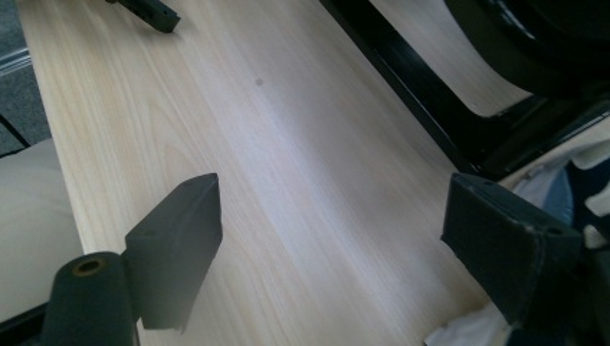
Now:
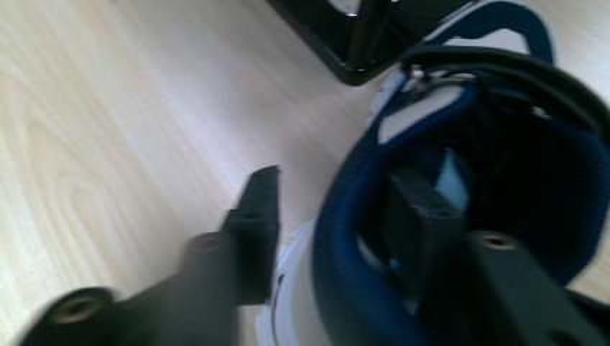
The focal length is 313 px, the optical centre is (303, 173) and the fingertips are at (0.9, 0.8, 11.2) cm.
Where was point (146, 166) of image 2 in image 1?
[287, 249]
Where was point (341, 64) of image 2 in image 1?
[474, 168]
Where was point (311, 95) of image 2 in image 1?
[439, 194]
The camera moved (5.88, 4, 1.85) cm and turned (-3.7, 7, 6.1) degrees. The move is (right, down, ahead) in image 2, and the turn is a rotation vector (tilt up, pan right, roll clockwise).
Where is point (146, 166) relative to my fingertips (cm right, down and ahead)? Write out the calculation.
Same point in image 1: (287, 249)
Lens distortion: small
Without the rotation = (287, 249) rotated by (3.7, -7, -6.1) degrees = (256, 232)
Parallax in x = 256 - 146 = 110 px
Pixels from centre = 256 - 303 = -47 px
Depth = (focal length * move right - pixels from centre * move ahead) / parallax = (313 * 5.88 - (-47) * 1.85) / 110 = (1840.44 - (-86.95)) / 110 = 1927.39 / 110 = 17.5 cm
Right of the camera = (x - centre x) * depth / focal length = (146 - 303) * 17.5 / 313 = -8.8 cm
Down from the camera = (y - centre y) * depth / focal length = (166 - 173) * 17.5 / 313 = -0.4 cm
Offset = (right, down, depth) - fingertips = (-8.8, -0.4, 17.5) - (0.9, 0.8, 11.2) = (-9.7, -1.2, 6.3) cm
If I closed now, would that point be between the fingertips? no
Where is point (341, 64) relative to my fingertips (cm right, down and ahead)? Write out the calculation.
Same point in image 1: (474, 168)
Lens distortion: small
Without the rotation = (474, 168) rotated by (3.7, -7, -6.1) degrees = (426, 133)
Parallax in x = 426 - 341 = 85 px
Pixels from centre = 426 - 303 = 123 px
Depth = (focal length * move right - pixels from centre * move ahead) / parallax = (313 * 5.88 - 123 * 1.85) / 85 = (1840.44 - 227.55) / 85 = 1612.89 / 85 = 19.0 cm
Right of the camera = (x - centre x) * depth / focal length = (341 - 303) * 19.0 / 313 = 2.3 cm
Down from the camera = (y - centre y) * depth / focal length = (64 - 173) * 19.0 / 313 = -6.6 cm
Offset = (right, down, depth) - fingertips = (2.3, -6.6, 19.0) - (0.9, 0.8, 11.2) = (1.4, -7.4, 7.8) cm
If I closed now, would that point be between the fingertips? no
